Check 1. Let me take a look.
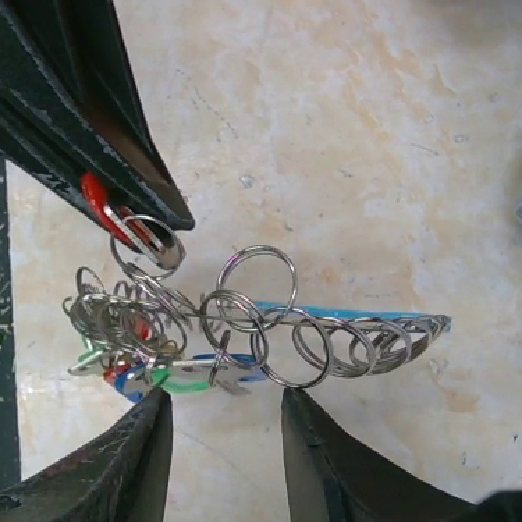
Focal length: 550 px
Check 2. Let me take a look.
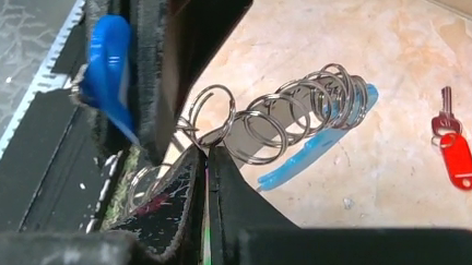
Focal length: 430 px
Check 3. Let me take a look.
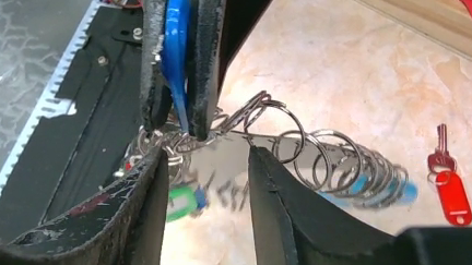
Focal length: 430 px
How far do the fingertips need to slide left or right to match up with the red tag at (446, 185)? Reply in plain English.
About 19.9 cm right, I think.
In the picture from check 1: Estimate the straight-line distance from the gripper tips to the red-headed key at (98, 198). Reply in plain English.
The red-headed key at (98, 198) is 6.3 cm away.
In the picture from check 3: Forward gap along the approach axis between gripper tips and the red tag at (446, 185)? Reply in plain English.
Roughly 9.7 cm ahead of the tips.
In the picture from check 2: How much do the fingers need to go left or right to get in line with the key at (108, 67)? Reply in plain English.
Probably 1.8 cm left.
